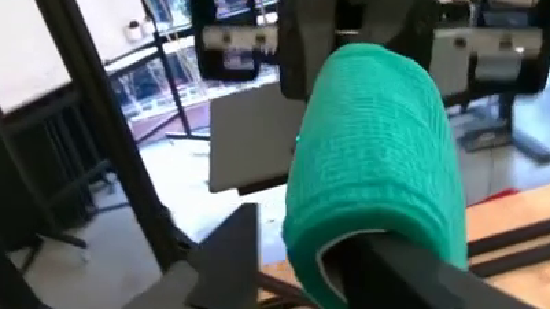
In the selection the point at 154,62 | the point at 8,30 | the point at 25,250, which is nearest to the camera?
the point at 8,30

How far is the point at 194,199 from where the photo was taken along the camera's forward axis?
110.20 inches

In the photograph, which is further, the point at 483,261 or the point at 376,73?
the point at 483,261

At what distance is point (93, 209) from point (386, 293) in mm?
3012

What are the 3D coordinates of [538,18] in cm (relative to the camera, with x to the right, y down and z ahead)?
(11.8, -6.1, 20.0)

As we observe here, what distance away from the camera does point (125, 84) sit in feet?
11.220

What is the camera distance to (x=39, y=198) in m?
2.505

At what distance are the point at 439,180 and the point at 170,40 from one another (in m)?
3.421

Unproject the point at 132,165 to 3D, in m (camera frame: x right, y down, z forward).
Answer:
(-0.194, 0.015, 0.594)

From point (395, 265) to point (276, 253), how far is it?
2.143 metres

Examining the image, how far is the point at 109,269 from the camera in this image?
228.7 cm

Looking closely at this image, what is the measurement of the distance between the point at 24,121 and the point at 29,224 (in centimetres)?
64.1

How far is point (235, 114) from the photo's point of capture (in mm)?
1342

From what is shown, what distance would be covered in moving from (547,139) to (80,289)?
100.54 inches

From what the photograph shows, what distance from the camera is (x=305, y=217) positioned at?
0.088 meters

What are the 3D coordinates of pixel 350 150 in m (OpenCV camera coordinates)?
(0.016, -0.001, 0.094)

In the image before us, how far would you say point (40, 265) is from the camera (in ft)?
8.185

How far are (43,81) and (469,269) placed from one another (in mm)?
2479

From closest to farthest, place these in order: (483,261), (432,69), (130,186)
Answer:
(432,69) < (130,186) < (483,261)

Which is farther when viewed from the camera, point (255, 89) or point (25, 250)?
point (25, 250)

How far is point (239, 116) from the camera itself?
1.323 meters

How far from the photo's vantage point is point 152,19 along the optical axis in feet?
10.454
